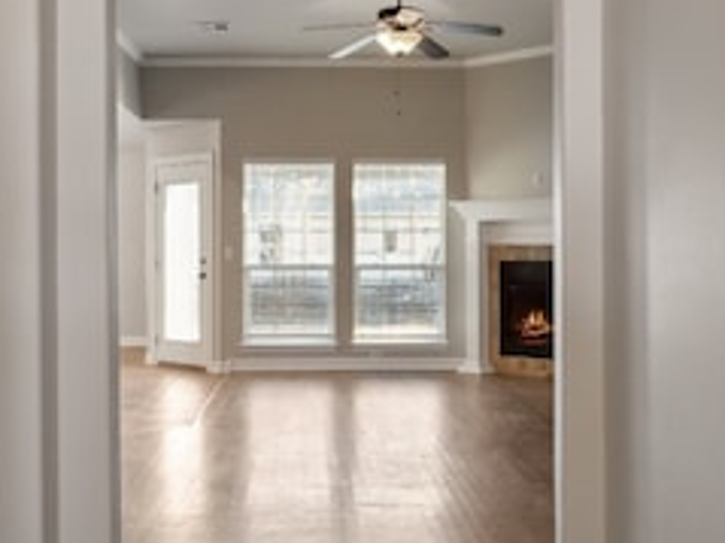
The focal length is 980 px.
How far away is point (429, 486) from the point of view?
4.98 metres

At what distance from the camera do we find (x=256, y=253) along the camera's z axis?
369 inches

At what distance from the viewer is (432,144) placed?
9258 mm

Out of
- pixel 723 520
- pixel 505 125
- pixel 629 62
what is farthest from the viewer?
pixel 505 125

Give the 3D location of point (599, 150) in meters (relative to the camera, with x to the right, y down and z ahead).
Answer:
(0.67, -0.35, 2.80)

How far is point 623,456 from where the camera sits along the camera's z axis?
8.79 ft

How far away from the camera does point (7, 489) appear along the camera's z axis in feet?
8.46

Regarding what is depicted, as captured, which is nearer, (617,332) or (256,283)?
(617,332)

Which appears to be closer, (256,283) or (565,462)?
(565,462)

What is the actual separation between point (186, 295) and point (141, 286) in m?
1.37

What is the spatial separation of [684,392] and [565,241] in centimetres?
72

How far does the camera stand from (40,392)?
2589mm

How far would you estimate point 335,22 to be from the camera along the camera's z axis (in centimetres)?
779

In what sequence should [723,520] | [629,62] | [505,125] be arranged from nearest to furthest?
[723,520], [629,62], [505,125]

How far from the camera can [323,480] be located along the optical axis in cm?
514

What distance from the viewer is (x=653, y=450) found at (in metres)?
2.43

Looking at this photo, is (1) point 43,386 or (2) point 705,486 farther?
(1) point 43,386

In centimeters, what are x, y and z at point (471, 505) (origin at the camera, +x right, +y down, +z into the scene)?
(50, 107, 462)

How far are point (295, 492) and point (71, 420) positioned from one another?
89.9 inches

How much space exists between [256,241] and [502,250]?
7.61ft

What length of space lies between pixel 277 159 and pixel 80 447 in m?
6.65

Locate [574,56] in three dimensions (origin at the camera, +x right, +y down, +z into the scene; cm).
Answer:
(61, -62, 280)

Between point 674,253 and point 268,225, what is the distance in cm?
727
